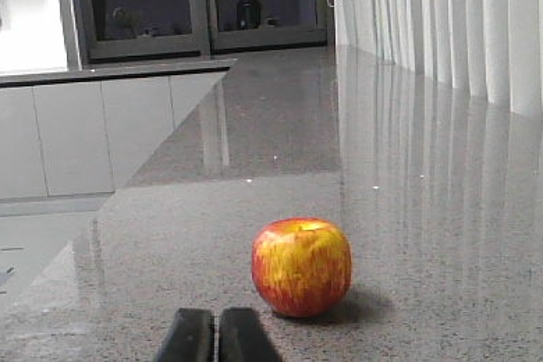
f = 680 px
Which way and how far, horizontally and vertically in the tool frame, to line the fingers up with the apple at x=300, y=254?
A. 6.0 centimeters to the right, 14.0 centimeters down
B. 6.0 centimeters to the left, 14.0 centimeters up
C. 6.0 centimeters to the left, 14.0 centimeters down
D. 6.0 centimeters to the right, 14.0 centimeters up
A. 6.0 centimeters to the right, 14.0 centimeters down
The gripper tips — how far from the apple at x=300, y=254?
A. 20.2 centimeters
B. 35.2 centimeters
B. 35.2 centimeters
